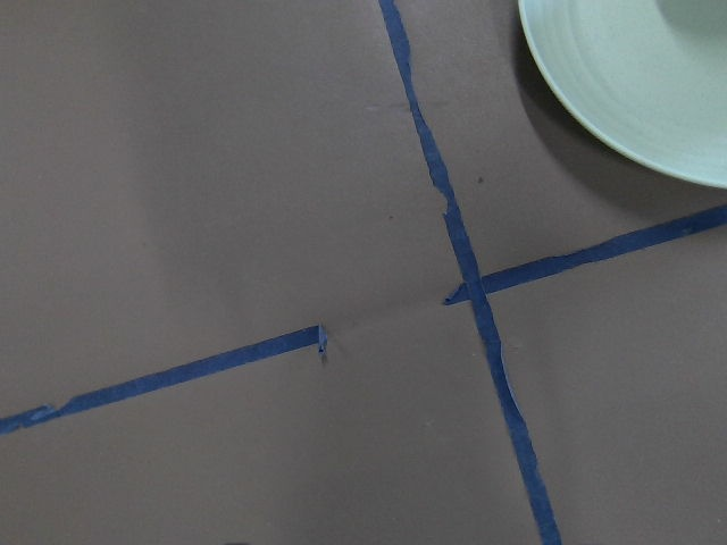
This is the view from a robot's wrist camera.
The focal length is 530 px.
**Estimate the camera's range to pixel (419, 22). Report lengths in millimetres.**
That's 310 mm.

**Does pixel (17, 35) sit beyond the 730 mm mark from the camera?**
no

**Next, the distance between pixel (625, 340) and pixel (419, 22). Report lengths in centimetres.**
About 21.4 cm, straight-line.

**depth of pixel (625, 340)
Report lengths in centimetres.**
Close to 28.0 cm.

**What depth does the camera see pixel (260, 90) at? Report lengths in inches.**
Somewhere near 12.7 in.

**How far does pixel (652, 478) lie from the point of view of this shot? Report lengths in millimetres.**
About 273 mm.

